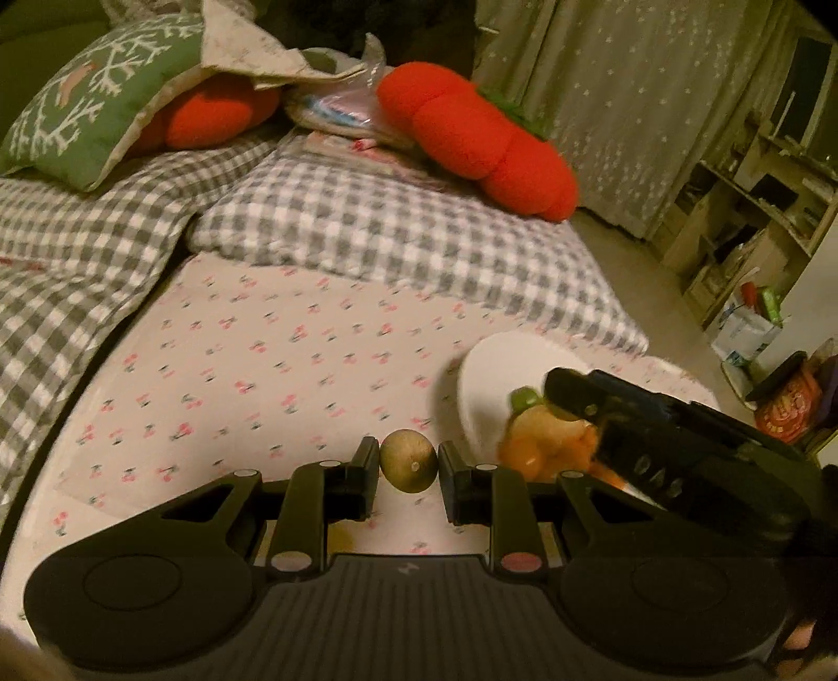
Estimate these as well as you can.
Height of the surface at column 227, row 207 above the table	4.8 centimeters.
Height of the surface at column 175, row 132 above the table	9.3 centimeters.
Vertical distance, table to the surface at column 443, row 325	0.0 centimeters.
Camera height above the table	26.5 centimeters.
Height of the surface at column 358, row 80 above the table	16.0 centimeters.
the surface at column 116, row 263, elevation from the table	3.7 centimeters.
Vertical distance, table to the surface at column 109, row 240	5.0 centimeters.
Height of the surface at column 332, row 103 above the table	11.9 centimeters.
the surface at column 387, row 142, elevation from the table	7.8 centimeters.
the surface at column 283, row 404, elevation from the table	0.0 centimeters.
